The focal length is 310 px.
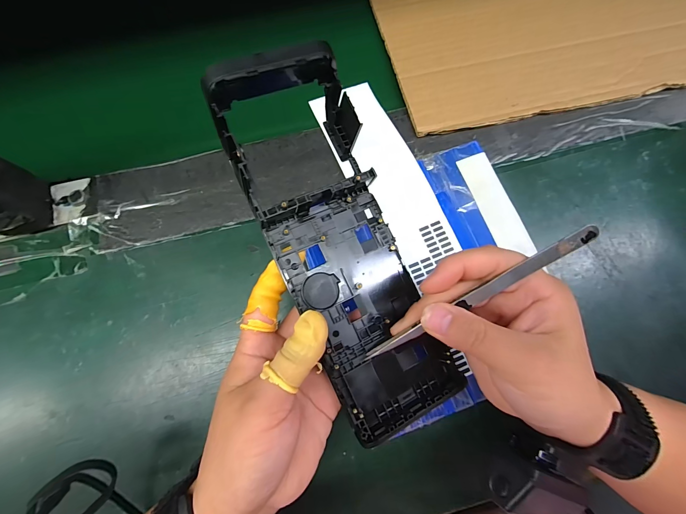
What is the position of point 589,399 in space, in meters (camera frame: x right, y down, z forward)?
(0.122, 0.071, 0.152)

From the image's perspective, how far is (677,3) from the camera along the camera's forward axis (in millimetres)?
336

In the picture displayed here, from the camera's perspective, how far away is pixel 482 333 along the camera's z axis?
147mm

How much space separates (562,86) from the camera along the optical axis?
0.307 meters

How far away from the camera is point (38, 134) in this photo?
0.490 metres

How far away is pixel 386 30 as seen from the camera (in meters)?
0.323

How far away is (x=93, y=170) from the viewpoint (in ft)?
1.900

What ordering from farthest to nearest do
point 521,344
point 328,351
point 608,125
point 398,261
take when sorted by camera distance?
point 608,125 > point 398,261 > point 328,351 > point 521,344

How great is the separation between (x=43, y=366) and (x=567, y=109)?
519 millimetres

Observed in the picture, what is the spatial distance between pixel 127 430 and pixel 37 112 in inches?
21.27

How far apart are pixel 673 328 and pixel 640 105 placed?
22.0 cm

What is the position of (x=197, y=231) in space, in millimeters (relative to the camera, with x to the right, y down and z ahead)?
(-131, -23, 276)

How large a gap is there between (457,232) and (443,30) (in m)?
0.225

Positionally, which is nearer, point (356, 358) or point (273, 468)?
point (273, 468)

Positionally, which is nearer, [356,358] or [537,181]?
[356,358]

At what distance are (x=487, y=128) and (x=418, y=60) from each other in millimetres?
100

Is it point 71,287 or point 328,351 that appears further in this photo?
point 71,287

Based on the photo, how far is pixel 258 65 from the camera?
0.513 ft

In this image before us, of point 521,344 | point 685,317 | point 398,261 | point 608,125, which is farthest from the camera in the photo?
point 608,125

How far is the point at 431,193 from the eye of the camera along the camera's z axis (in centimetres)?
27.2

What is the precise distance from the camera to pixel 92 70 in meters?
0.562

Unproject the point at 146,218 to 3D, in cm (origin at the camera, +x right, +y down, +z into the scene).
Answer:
(-18.0, -3.5, 28.0)

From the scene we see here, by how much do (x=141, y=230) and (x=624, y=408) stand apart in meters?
0.366
